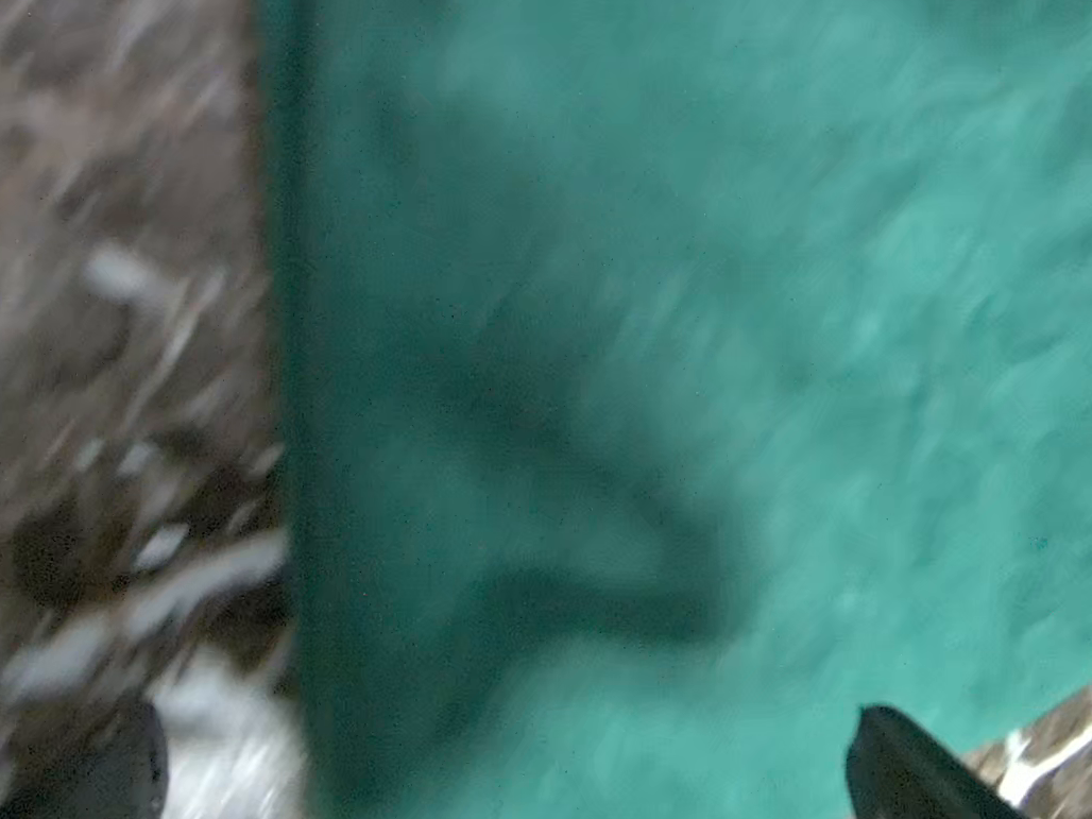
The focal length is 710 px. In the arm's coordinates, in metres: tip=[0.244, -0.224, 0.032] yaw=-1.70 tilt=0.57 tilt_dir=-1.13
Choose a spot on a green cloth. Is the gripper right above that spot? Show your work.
Green cloth: pixel (804, 50)
Going straight down, the gripper lands at: (430, 659)
Error right in the image ≈ 0.048 m
Error up in the image ≈ 0.086 m
Image right, in the arm's axes = (cos(yaw), sin(yaw)) = (cos(-1.70), sin(-1.70)) = (-0.129, -0.992)
Image up, in the arm's axes = (-sin(yaw), cos(yaw)) = (0.992, -0.129)
Move = error right * image right + error up * image up = 0.048 * (-0.129, -0.992) + 0.086 * (0.992, -0.129) = (0.079, -0.059) m
Goal = tip + move = (0.244, -0.224) + (0.079, -0.059) = (0.323, -0.283) m
Length of the move = sqrt(0.079^2 + (-0.059)^2) = 0.099 m
Lined up (within 0.02 m)? 0.099 >= 0.02, so no
